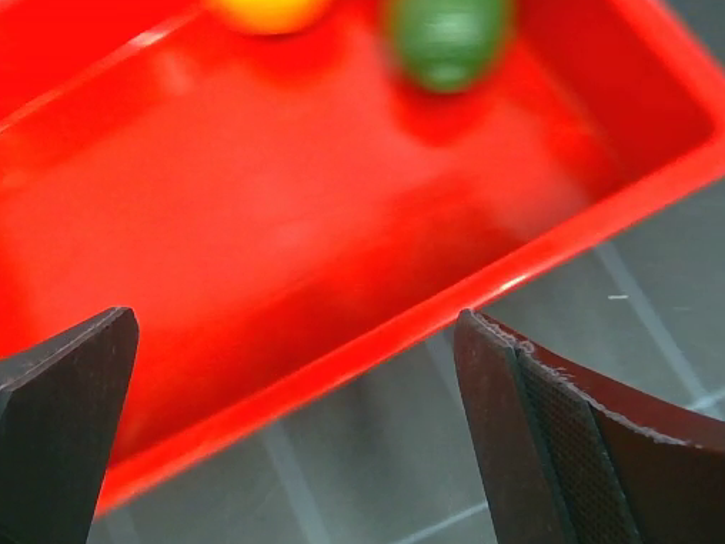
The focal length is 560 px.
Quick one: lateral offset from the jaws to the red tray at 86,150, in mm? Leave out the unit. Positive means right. -143
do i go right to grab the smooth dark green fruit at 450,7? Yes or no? Yes
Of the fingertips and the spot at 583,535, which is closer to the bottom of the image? The spot at 583,535
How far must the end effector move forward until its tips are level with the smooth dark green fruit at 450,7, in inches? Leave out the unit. 7.7
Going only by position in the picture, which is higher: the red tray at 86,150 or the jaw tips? The red tray at 86,150
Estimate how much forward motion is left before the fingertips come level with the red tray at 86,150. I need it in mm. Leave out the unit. 214
